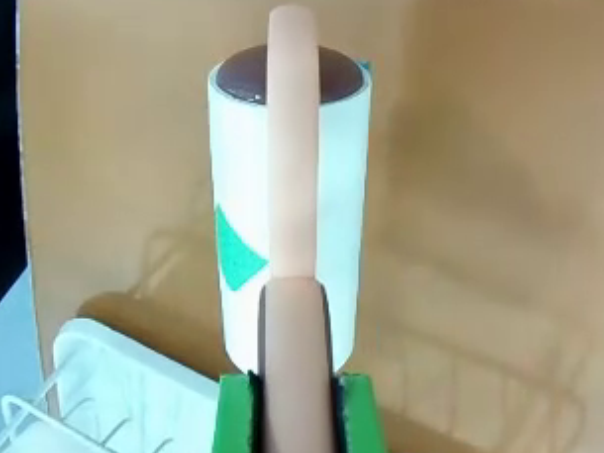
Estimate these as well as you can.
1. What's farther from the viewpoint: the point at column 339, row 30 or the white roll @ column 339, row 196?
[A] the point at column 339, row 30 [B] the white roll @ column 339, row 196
[A]
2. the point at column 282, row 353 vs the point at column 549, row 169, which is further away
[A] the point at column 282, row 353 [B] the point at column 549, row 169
[B]
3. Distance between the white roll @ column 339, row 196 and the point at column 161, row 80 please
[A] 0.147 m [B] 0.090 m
[A]
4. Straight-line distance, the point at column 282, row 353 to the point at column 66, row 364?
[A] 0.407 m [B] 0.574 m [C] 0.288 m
[C]
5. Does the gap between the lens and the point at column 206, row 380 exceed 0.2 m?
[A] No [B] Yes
[B]
